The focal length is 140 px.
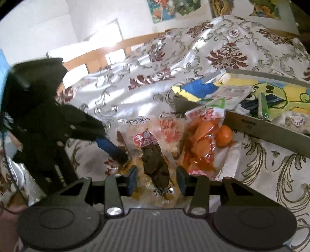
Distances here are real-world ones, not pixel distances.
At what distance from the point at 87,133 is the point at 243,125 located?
234 mm

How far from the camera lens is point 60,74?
14.0 cm

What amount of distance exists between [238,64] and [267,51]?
0.526 ft

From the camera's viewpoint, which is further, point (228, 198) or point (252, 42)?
point (252, 42)

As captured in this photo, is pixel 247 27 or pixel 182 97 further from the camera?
pixel 247 27

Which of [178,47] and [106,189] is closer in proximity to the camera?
[106,189]

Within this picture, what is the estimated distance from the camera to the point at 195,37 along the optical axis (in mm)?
538

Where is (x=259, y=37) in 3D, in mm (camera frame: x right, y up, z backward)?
(440, 416, -391)

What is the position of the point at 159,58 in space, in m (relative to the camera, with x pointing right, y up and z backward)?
(0.011, 0.361, -0.618)

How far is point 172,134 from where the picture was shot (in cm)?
23.5

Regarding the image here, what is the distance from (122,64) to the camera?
21.67 inches

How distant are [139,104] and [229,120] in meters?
0.193

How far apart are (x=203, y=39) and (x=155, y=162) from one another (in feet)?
2.039

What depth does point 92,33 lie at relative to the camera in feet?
5.176

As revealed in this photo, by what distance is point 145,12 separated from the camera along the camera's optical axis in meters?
1.010

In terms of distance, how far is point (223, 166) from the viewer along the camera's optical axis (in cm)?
18.0

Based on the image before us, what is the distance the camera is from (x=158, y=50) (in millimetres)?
646
